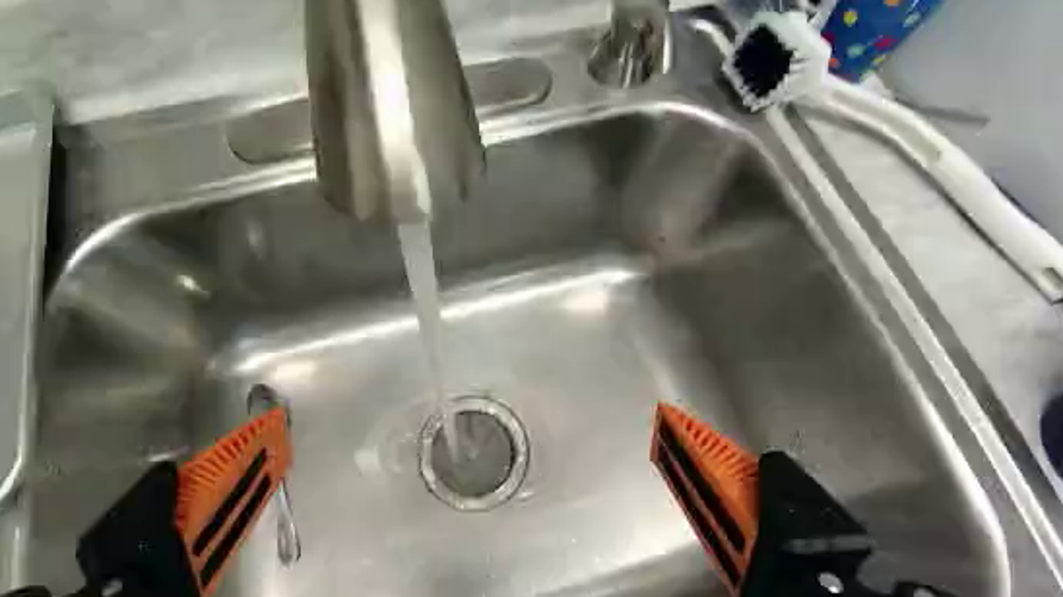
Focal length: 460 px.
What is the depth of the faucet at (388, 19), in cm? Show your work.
Actual size ≈ 3.8 cm
Edges: (306, 30), (444, 12)
Size in pixels = √((444 − 306)² + (30 − 12)²) = 139 px
Depth = focal length × actual size / size in pixels = 460 × 3.8 / 139 = 12.6 cm
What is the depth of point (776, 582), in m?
0.111
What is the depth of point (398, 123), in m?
0.119
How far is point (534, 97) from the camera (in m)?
0.370
